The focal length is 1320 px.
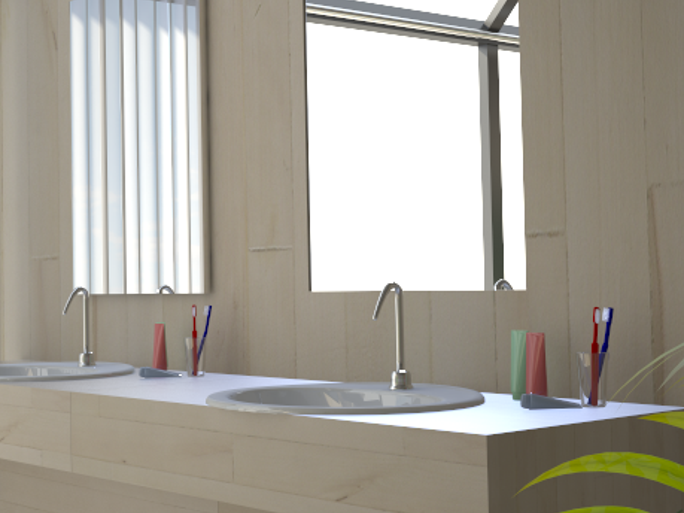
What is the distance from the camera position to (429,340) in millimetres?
2810

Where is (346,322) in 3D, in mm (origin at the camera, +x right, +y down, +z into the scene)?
(9, 150, 3004)

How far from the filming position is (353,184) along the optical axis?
299 cm

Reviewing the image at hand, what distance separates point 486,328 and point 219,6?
3.91 feet

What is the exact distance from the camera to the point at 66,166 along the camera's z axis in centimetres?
392

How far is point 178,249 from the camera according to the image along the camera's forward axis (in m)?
3.45

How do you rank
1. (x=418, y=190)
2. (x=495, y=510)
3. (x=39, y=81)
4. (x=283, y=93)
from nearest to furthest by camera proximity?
(x=495, y=510), (x=418, y=190), (x=283, y=93), (x=39, y=81)

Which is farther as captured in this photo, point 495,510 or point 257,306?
point 257,306

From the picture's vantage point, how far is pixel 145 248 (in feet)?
11.7

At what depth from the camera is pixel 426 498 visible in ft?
6.82

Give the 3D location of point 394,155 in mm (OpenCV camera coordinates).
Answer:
(113, -220, 2891)

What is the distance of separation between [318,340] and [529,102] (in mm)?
806

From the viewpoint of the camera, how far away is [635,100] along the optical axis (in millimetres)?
2424

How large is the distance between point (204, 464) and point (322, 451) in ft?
1.13

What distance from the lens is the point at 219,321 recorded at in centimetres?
336

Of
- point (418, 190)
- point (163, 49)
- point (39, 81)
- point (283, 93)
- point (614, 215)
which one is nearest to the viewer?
point (614, 215)

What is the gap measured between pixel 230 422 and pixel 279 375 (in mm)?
731

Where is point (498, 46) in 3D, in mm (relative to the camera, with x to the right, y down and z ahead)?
(315, -423, 2670)

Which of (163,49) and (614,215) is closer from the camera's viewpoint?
(614,215)

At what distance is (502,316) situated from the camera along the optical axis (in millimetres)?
2662

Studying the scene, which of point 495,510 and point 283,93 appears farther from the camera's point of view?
point 283,93

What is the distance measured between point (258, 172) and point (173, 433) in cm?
86

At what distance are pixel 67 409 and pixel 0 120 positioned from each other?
5.35 feet
